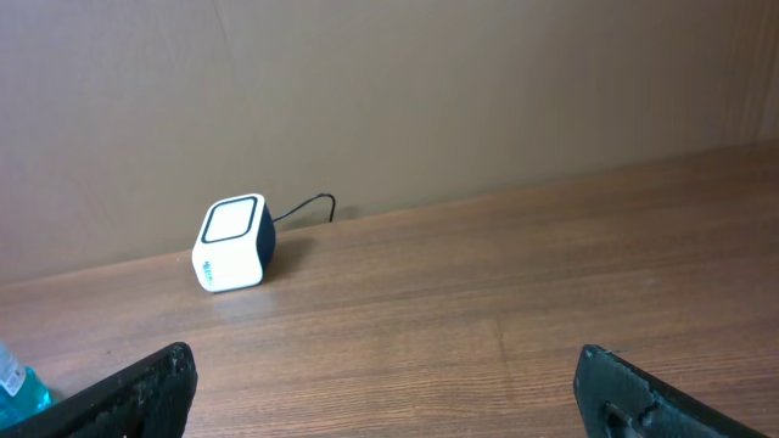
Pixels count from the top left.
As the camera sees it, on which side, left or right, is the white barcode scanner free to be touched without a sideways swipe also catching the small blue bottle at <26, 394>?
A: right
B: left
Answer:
A
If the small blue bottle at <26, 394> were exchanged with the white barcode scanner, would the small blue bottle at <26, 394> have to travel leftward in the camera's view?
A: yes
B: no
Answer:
B
